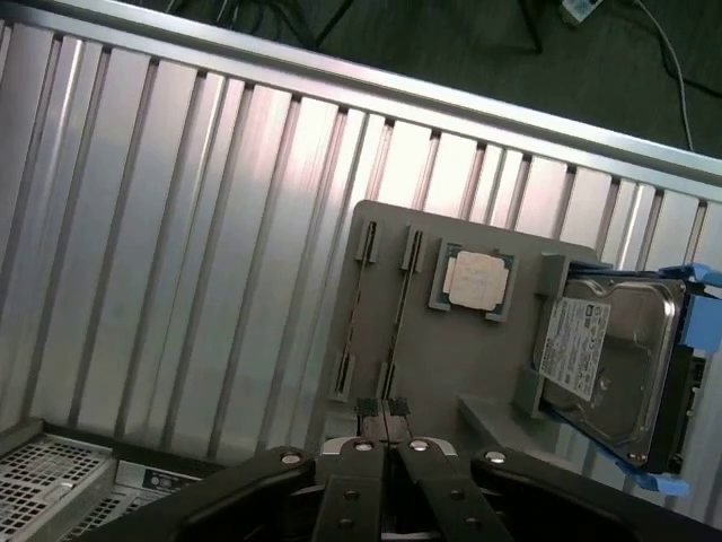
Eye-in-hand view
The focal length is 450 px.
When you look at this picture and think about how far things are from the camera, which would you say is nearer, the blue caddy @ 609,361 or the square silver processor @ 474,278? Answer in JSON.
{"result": "blue caddy"}
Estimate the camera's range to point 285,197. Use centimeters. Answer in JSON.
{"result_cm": 37.0}
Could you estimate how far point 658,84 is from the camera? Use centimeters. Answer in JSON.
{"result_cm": 122.7}
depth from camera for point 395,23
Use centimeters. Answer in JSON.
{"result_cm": 119.2}
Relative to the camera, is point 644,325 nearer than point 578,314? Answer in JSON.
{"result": true}
